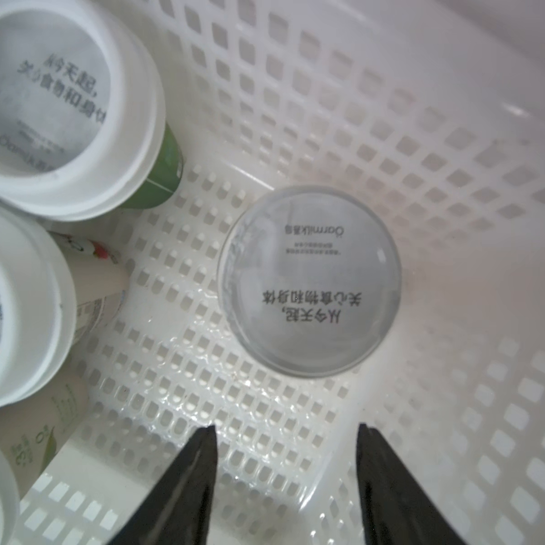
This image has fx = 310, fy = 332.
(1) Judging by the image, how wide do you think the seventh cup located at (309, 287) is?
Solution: 7.0cm
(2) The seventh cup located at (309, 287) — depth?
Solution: 11.6cm
